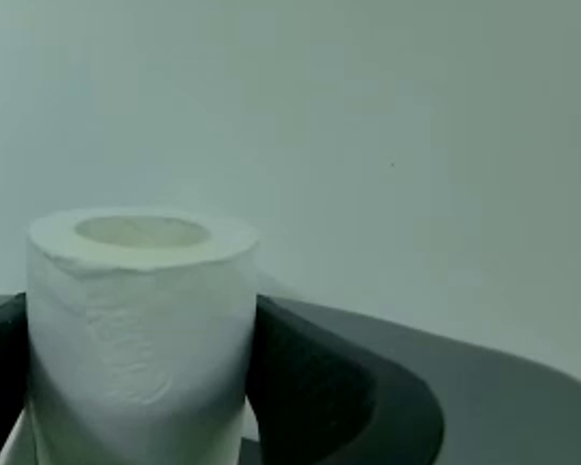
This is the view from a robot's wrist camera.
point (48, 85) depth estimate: 12.4 centimeters
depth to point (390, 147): 12.0 centimeters
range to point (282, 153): 12.3 centimeters
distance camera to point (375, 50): 11.3 centimeters
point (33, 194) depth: 13.6 centimeters
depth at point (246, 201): 12.7 centimeters
